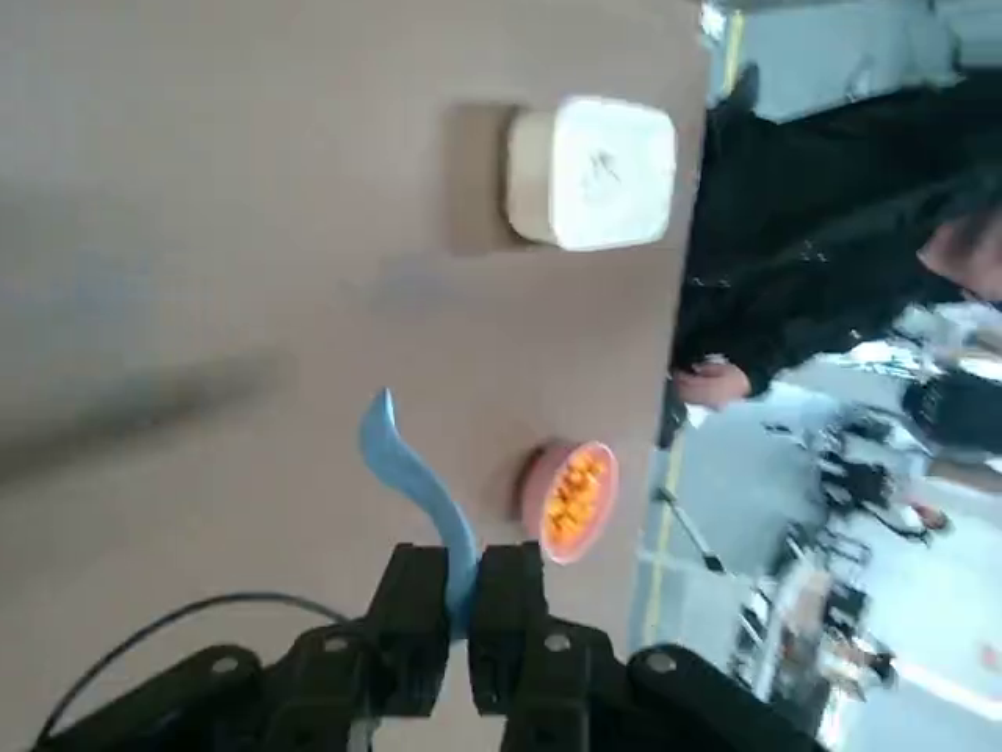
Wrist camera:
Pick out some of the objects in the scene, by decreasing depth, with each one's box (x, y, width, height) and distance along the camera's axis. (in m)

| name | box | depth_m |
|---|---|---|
| pink bowl | [521, 440, 97, 124] | 0.620 |
| white plastic container | [506, 97, 170, 154] | 0.498 |

